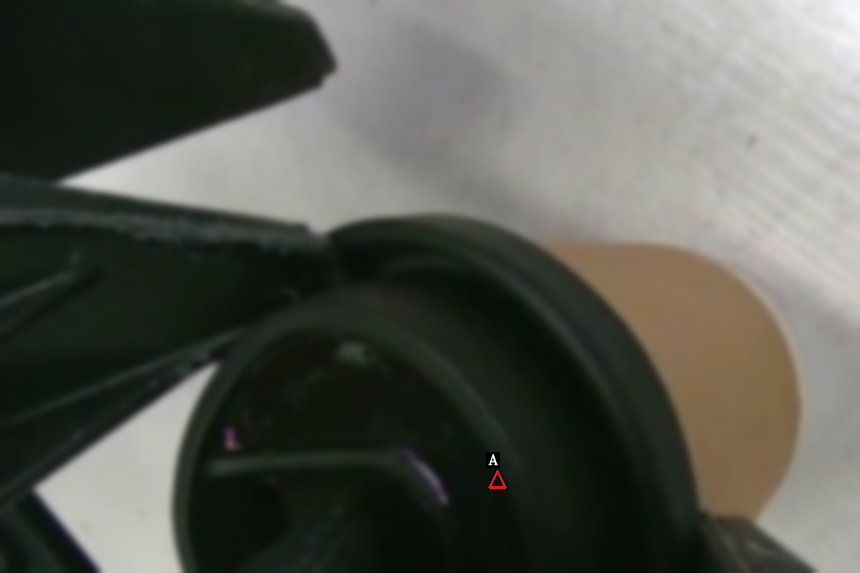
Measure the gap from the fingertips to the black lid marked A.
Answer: The Euclidean distance from the gripper fingertips to the black lid marked A is 2.7 centimeters.
